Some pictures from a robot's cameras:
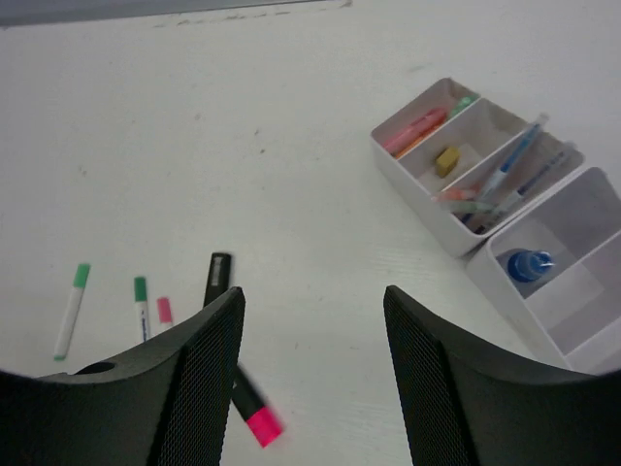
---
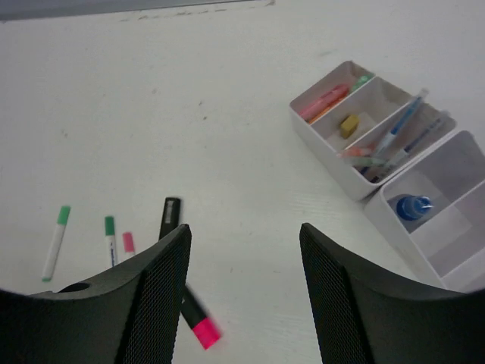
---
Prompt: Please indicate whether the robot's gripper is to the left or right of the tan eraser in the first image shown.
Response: left

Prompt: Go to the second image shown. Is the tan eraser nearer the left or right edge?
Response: right

